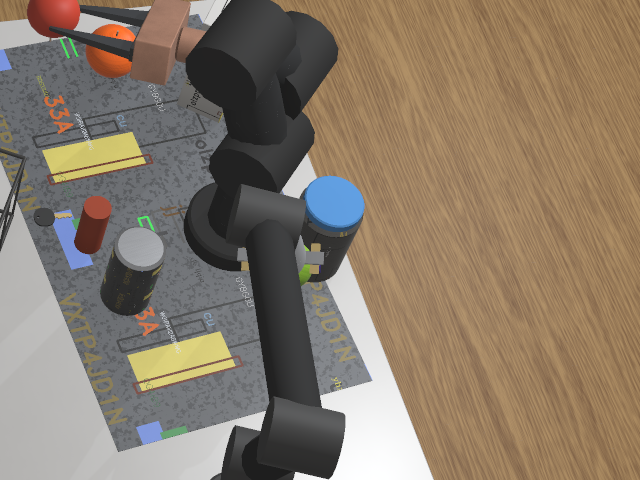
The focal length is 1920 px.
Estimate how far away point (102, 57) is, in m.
2.646
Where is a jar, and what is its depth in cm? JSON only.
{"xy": [331, 220], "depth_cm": 248.7}
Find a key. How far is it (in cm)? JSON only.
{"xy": [48, 217], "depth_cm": 254.4}
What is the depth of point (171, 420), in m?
2.432
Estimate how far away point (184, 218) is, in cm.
259.4
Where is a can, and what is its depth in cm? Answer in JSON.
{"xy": [132, 271], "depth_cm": 240.3}
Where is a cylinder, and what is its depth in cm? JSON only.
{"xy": [92, 224], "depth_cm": 247.4}
